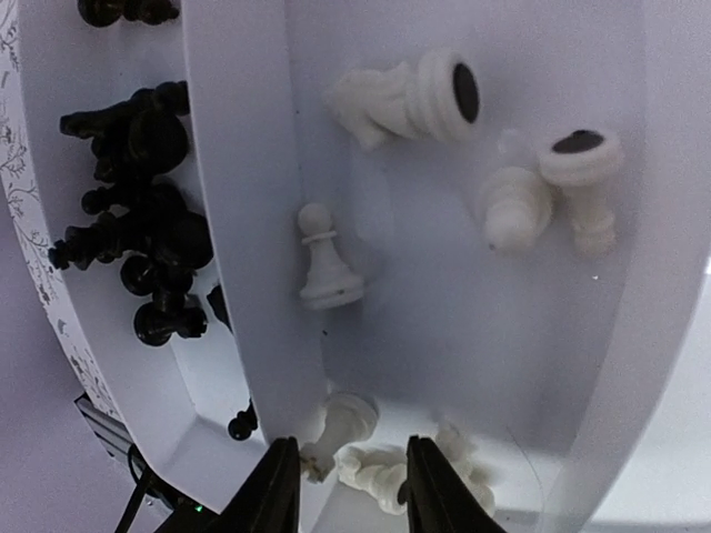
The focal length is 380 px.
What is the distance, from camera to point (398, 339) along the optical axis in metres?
0.10

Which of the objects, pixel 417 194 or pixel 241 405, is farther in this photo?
pixel 241 405

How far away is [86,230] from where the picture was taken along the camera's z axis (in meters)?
0.09

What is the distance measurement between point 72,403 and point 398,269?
0.40m

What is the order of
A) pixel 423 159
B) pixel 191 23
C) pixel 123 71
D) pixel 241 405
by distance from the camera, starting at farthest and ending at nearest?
pixel 241 405 > pixel 123 71 > pixel 423 159 > pixel 191 23

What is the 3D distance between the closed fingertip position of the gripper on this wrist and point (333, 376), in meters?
0.03

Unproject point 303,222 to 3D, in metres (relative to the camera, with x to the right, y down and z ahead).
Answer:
(-0.012, -0.009, 0.089)

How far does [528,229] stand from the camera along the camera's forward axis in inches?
2.50

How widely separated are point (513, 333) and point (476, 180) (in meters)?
0.04

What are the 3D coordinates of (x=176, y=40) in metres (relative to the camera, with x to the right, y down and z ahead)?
(-0.052, -0.065, 0.090)

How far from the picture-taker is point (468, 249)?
8.0 cm

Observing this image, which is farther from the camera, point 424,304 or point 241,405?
point 241,405

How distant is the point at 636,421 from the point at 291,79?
0.12 m

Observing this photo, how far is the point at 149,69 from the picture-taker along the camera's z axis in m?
0.10

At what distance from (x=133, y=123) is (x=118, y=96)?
0.04 meters

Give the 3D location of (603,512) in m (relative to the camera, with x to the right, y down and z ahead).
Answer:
(0.085, 0.085, 0.090)

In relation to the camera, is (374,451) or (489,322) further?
(374,451)

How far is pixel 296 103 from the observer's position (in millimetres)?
83

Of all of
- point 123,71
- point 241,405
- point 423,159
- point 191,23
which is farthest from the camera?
point 241,405

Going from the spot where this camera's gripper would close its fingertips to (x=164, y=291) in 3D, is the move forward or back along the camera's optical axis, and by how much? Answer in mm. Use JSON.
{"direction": "forward", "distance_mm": 23}

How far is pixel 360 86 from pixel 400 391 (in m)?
0.08

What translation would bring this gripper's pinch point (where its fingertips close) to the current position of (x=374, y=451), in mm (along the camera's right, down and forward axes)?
(7, 13, 24)

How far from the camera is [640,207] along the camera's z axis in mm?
60

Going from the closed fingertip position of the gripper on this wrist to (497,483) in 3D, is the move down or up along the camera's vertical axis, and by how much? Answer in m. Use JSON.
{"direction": "down", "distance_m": 0.020}

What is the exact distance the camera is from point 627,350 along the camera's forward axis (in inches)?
2.81

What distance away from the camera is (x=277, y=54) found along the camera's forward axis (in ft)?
0.25
